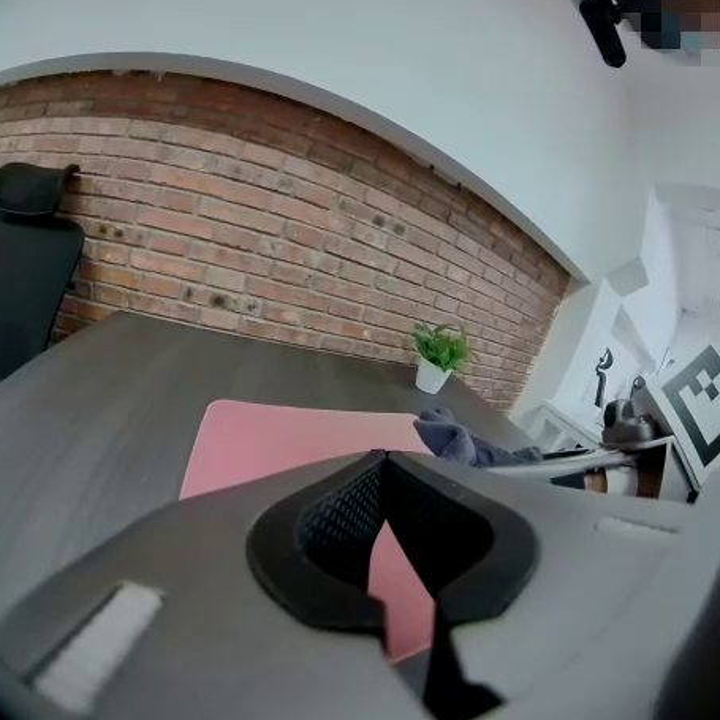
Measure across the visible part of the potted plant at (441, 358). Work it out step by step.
Real size ≈ 13.3 cm
Opposite edges: (421, 358), (466, 358)
Size in pixels = 466 - 421 = 45 px
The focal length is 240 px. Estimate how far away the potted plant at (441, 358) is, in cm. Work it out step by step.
Distance from the camera = focal length · real size / size in pixels = 240 · 13.3 / 45 = 70.9 cm
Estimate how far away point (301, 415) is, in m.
0.419
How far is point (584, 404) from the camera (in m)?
1.252
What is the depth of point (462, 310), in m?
0.915
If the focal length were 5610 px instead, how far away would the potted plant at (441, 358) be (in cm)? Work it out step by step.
Distance from the camera = focal length · real size / size in pixels = 5610 · 13.3 / 45 = 1658.1 cm
